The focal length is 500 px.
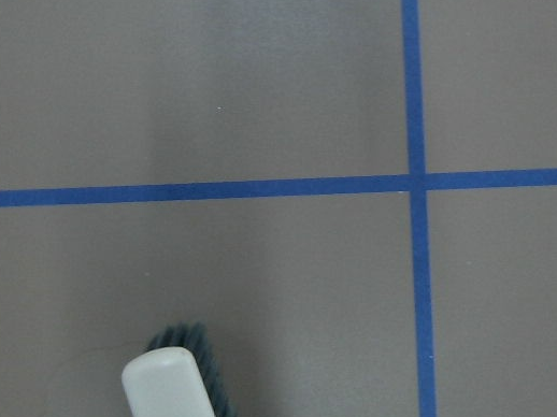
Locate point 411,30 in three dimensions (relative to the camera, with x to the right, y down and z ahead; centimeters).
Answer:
(7.9, -10.6, 29.5)

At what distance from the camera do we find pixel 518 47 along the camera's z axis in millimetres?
294

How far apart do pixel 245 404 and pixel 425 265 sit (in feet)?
0.444

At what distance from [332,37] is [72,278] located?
0.214 meters

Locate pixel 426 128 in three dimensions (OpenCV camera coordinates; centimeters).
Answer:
(8.8, -4.8, 29.6)

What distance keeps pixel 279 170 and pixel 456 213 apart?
10.9cm

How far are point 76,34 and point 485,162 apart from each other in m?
0.257

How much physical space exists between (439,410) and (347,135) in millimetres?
172

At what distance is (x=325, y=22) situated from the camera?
0.296 m

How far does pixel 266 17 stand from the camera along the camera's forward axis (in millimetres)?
296

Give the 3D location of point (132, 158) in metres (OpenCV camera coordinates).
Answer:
(-0.088, -0.030, 0.299)

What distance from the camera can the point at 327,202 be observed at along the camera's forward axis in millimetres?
298

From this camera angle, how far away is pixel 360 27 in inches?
11.63

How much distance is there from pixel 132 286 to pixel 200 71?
0.136 metres

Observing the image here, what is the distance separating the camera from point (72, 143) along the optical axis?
0.300 metres

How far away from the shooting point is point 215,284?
0.300 metres

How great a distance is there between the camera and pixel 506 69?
0.295 meters

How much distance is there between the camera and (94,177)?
0.983ft
